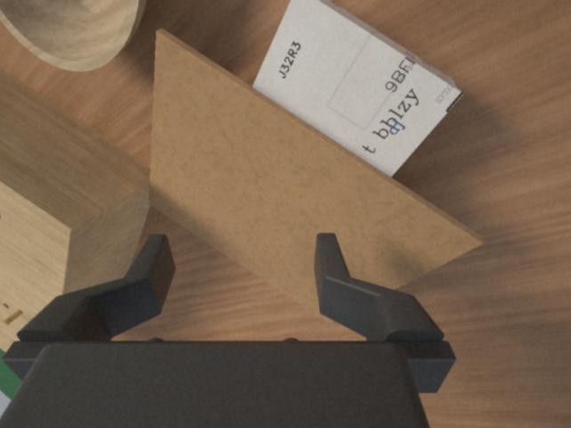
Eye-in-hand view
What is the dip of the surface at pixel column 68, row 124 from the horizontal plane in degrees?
about 90 deg

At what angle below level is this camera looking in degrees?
about 56 deg

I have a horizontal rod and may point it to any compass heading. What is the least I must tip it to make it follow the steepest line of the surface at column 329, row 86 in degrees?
about 0 deg

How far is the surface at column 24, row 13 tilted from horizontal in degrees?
about 63 deg

